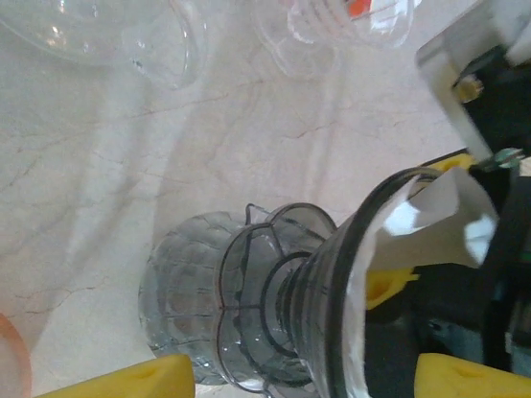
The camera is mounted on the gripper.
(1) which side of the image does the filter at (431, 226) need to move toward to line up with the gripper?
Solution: Left
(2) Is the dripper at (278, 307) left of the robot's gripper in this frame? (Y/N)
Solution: Y
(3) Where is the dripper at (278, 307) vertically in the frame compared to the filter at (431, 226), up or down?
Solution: Down
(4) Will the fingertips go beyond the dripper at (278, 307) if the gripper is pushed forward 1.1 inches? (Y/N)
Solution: N
